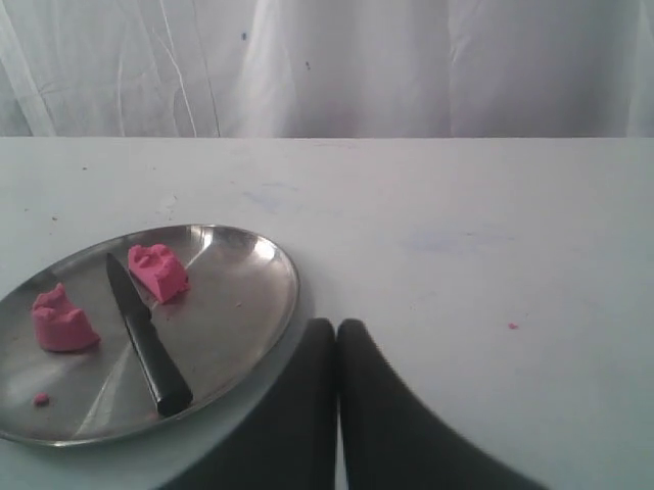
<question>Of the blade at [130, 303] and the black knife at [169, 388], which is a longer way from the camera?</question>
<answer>the blade</answer>
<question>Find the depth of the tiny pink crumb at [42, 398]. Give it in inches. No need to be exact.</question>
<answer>13 inches</answer>
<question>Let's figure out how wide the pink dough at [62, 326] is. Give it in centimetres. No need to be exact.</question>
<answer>4 centimetres</answer>
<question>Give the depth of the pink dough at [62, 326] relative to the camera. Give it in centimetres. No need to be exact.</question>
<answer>38 centimetres</answer>
